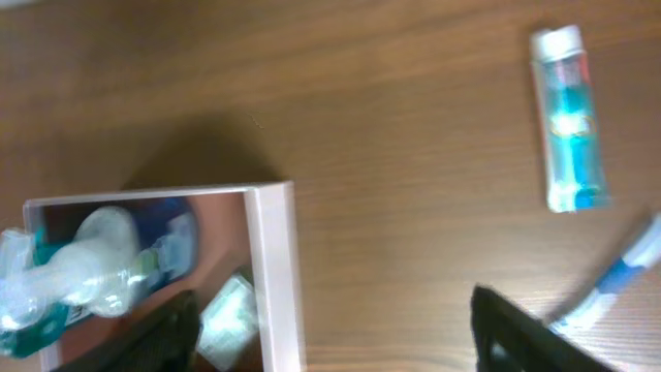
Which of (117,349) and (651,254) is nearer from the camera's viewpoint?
(117,349)

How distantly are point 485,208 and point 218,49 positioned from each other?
0.964 feet

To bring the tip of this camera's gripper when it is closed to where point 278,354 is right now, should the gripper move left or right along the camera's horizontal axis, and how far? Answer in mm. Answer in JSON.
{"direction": "left", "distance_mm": 37}

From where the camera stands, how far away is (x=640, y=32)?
27.4cm

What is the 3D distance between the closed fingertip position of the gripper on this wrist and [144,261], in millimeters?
212

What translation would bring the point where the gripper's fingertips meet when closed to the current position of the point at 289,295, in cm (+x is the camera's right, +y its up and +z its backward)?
(-3.4, -6.4, -20.7)

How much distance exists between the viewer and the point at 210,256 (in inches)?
13.49

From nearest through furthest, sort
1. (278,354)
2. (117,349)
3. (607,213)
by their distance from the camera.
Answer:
(117,349), (278,354), (607,213)

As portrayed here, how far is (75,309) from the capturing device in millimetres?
259

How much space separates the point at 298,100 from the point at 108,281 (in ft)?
0.696

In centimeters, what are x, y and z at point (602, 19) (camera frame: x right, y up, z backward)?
(23.0, 13.9, -27.8)

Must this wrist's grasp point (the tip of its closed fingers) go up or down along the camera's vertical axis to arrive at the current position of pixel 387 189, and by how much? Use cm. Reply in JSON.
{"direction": "up", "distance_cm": 3.1}

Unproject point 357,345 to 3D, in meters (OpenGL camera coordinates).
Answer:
(0.030, -0.155, -0.323)

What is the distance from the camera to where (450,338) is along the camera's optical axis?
0.309 metres

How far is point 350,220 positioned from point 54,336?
0.818ft

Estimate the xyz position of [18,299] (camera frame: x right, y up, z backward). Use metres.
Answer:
(-0.169, -0.062, -0.181)

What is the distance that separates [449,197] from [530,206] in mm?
69

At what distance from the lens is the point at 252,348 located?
12.59 inches

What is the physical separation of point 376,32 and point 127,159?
11.04 inches

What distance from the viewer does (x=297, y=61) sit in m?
0.318

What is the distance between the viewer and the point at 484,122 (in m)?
0.295

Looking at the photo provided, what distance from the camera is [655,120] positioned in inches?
10.83

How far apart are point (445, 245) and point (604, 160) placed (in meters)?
0.150

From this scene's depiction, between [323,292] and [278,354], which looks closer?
[278,354]

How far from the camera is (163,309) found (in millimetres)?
78

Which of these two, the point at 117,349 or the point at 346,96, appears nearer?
the point at 117,349

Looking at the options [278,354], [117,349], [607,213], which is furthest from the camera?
[607,213]
